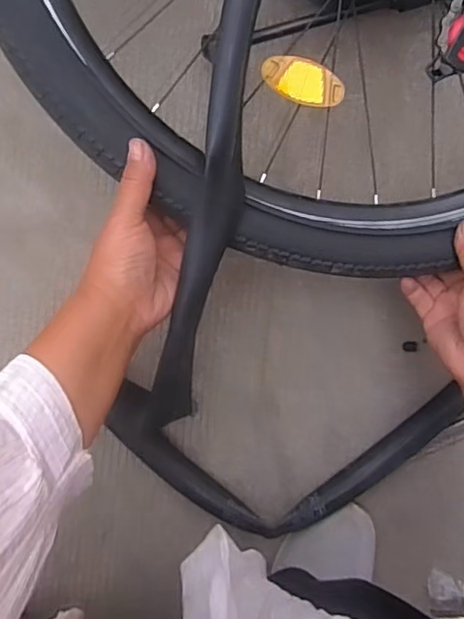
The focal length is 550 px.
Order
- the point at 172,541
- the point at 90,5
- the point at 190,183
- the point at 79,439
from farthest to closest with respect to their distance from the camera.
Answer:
the point at 172,541 > the point at 90,5 > the point at 190,183 > the point at 79,439

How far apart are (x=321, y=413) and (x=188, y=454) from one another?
0.472ft

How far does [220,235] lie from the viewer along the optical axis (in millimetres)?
405

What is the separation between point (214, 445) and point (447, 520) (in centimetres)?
25.8

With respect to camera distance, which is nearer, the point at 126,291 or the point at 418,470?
the point at 126,291

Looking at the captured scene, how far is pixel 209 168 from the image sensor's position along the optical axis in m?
0.379

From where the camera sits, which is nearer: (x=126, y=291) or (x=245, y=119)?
(x=126, y=291)

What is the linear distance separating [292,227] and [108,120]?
0.159 m

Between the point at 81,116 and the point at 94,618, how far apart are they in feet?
1.661

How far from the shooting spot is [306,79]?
1.354ft

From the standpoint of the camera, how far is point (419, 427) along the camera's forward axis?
572 millimetres

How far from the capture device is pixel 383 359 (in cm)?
57.6

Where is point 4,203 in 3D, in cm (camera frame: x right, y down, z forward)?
(-23.2, -11.2, 57.9)

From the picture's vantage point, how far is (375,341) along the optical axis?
0.575 m

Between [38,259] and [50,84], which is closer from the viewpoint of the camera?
[50,84]

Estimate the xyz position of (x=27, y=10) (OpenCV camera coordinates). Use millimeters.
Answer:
(-141, -207, 368)

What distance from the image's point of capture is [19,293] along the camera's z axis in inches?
23.16

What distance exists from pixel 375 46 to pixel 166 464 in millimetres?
477

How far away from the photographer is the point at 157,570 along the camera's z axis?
2.014 ft

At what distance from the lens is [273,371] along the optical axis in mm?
585

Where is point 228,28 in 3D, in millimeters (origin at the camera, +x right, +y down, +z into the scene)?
(-3, -201, 371)

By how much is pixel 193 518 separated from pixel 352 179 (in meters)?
0.389

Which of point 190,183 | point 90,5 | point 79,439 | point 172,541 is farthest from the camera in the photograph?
point 172,541
